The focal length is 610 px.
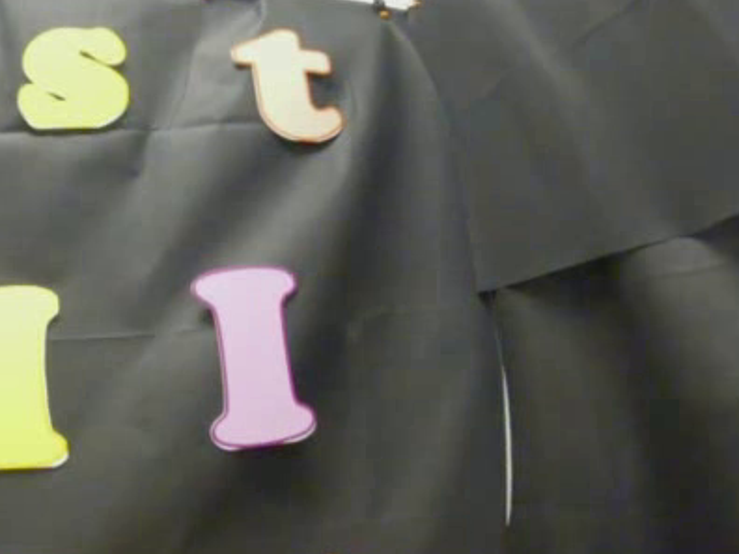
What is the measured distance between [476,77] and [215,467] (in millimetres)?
946

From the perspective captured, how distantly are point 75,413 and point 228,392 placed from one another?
0.240 meters

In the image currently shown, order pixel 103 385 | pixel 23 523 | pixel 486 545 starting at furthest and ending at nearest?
1. pixel 486 545
2. pixel 103 385
3. pixel 23 523

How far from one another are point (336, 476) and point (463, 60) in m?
0.930

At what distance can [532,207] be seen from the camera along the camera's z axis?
1.030m

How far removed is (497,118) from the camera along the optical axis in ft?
3.581

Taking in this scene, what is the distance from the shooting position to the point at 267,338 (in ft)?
3.129

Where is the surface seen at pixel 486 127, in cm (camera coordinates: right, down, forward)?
(24.5, -32.2, 112.7)

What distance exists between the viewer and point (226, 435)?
873 mm

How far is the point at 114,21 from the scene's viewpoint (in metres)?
1.027

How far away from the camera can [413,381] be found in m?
1.061

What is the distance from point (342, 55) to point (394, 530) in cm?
106.9

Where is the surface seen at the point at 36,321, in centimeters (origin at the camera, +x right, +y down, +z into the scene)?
(-50.1, 7.3, 80.7)

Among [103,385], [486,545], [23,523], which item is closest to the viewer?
[23,523]

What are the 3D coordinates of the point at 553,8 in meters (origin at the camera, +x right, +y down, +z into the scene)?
(0.370, -0.520, 0.918)

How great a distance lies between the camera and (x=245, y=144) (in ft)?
3.443

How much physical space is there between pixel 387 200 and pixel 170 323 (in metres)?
0.499

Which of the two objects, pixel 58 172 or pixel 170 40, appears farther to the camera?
pixel 170 40

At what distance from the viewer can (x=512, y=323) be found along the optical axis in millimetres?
1088

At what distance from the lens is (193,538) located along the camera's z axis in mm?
807

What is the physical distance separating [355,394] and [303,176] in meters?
0.452

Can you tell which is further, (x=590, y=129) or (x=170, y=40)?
(x=170, y=40)

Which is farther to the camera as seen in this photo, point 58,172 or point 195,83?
point 195,83
